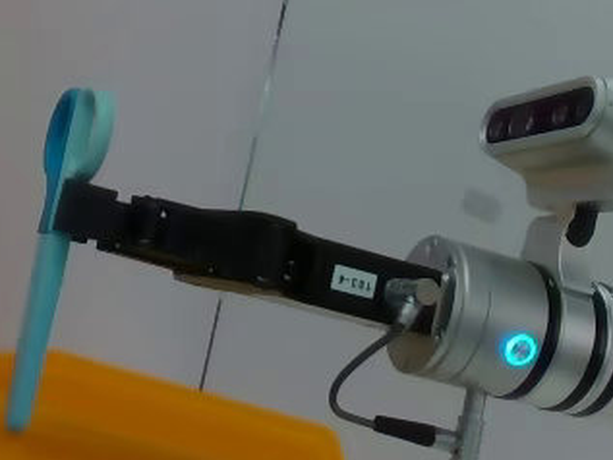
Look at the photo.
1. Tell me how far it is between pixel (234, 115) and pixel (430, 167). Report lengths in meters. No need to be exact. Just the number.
0.16
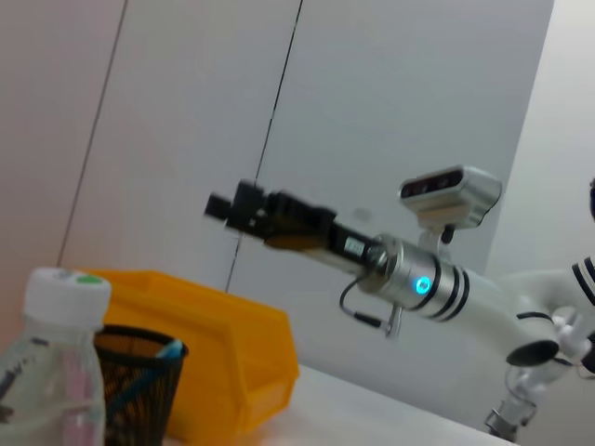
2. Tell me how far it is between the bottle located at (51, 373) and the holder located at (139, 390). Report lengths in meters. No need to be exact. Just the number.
0.19
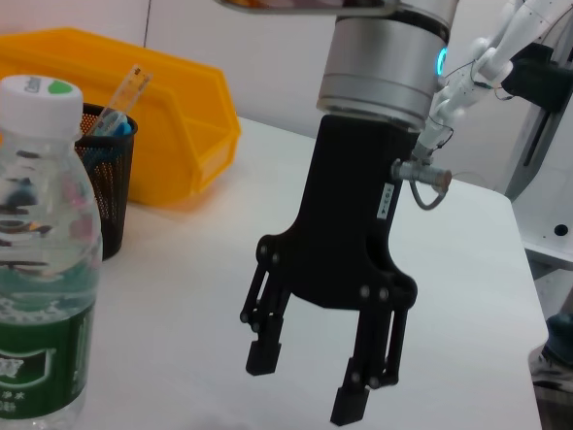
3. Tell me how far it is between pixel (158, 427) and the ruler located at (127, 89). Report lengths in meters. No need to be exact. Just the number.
0.25
